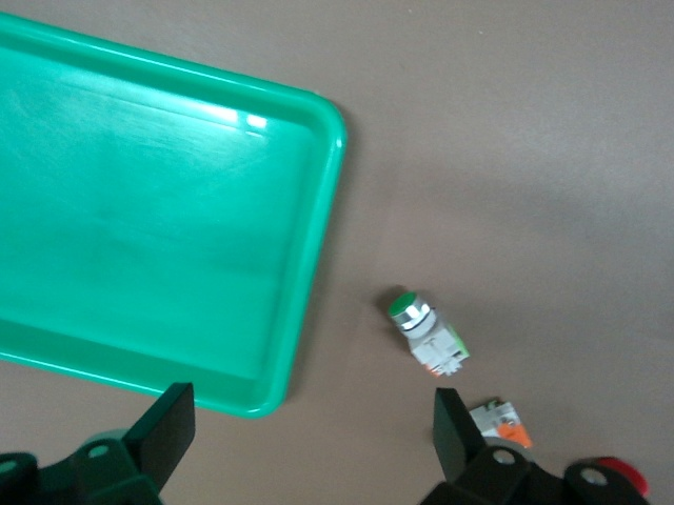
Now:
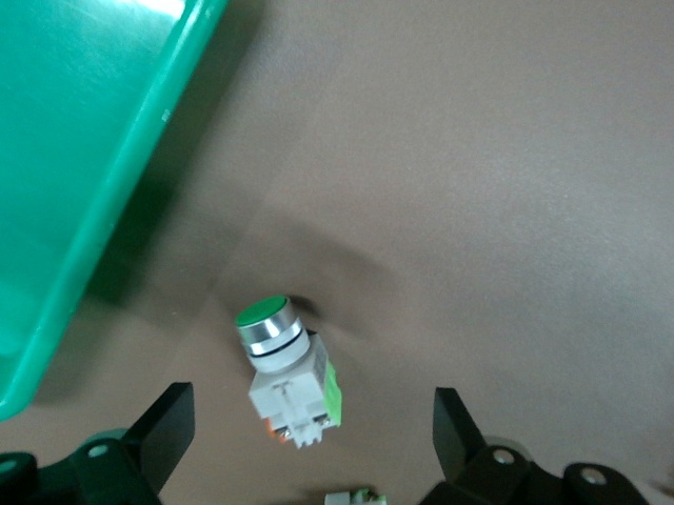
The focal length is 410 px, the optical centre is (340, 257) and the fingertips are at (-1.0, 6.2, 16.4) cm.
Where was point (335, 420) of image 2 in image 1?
[465, 354]
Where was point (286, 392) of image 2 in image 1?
[433, 344]
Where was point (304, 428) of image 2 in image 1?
[449, 363]
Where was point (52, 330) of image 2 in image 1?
[286, 358]
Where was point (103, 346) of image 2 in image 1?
[309, 356]
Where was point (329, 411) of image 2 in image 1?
[460, 349]
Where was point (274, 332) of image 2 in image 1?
[414, 315]
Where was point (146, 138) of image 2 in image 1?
[319, 227]
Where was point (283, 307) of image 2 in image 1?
[415, 299]
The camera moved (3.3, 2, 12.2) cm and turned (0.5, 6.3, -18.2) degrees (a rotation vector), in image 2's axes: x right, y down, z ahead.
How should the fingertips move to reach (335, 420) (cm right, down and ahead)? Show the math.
In image 1: (465, 354)
Lens distortion: small
With the camera's turn undone = (465, 354) rotated by (-0.5, -6.3, 18.2) degrees = (382, 382)
Shift in x = 382 − 335 = 47 px
Pixels from centre = 382 − 340 = 42 px
Depth = (focal length × move right − pixels from centre × move ahead) ÷ shift = (410 × 3.3 − 42 × 12.2) ÷ 47 = (1353 − 512.4) ÷ 47 = 840.6 ÷ 47 = 17.9 cm
Right of the camera = (x − centre x) × depth ÷ focal length = (335 − 340) × 17.9 ÷ 410 = -0.2 cm
Down from the camera = (y − centre y) × depth ÷ focal length = (420 − 257) × 17.9 ÷ 410 = 7.1 cm
Offset = (right, down, depth) − fingertips = (-0.2, 7.1, 17.9) − (-1.0, 6.2, 16.4) = (0.8, 0.9, 1.5) cm
Would closing now pinch that exact spot? maybe
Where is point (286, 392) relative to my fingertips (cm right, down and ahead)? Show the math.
In image 1: (433, 344)
Lens distortion: small
With the camera's turn undone = (433, 344) rotated by (-0.5, -6.3, 18.2) degrees = (356, 364)
Shift in x = 356 − 286 = 70 px
Pixels from centre = 356 − 340 = 16 px
Depth = (focal length × move right − pixels from centre × move ahead) ÷ shift = (410 × 3.3 − 16 × 12.2) ÷ 70 = (1353 − 195.2) ÷ 70 = 1157.8 ÷ 70 = 16.5 cm
Right of the camera = (x − centre x) × depth ÷ focal length = (286 − 340) × 16.5 ÷ 410 = -2.2 cm
Down from the camera = (y − centre y) × depth ÷ focal length = (392 − 257) × 16.5 ÷ 410 = 5.4 cm
Offset = (right, down, depth) − fingertips = (-2.2, 5.4, 16.5) − (-1.0, 6.2, 16.4) = (-1.2, -0.8, 0.1) cm
Would closing now pinch that exact spot? yes
